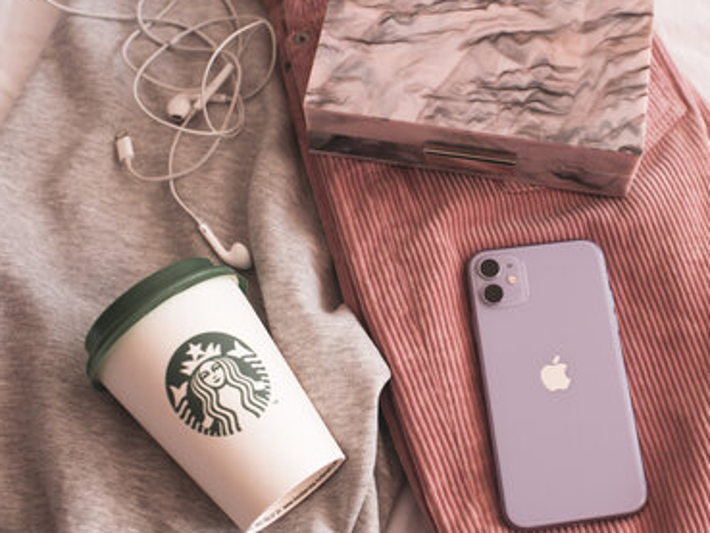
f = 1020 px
Along its longest axis, how long is the green cup lid at (147, 304)?
A) 7.2 cm B) 3.5 cm C) 1.7 cm

A)

Before I pick it up, is the siren mermaid logo at (216, 383) wider than 2 cm?
A) No B) Yes

B)

Ignore everything else; how wide is the paper coffee cup at (214, 391)?
A) 7.4 cm B) 13.4 cm

A)

Does a 10 cm opening suffice to grasp the smartphone across its width?
A) Yes B) No

A)

Need to know how long the paper coffee cup at (214, 391) is before moving on.
A) 9.3 cm B) 6.5 cm C) 13.2 cm D) 4.6 cm

C)

